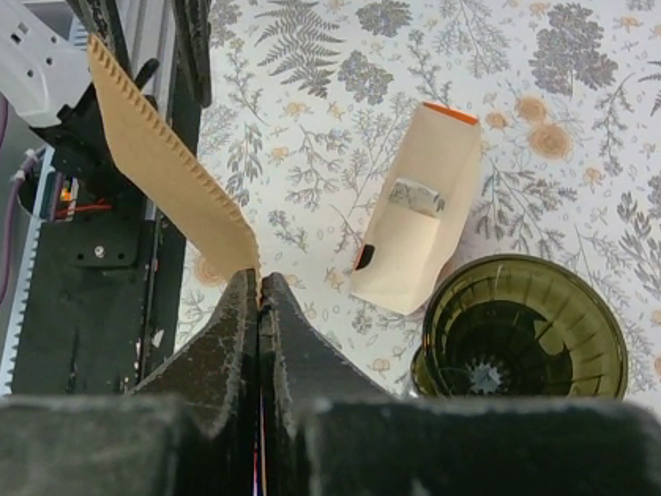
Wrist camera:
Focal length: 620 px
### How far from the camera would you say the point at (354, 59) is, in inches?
That's 26.8 inches.

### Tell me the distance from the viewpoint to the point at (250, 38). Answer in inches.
Close to 27.2 inches.

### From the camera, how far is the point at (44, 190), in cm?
About 61.1 centimeters.

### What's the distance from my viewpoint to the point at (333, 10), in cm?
The depth is 70.8 centimeters.

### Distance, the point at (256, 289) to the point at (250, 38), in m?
Looks like 0.619 meters.

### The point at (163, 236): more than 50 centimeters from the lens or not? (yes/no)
yes

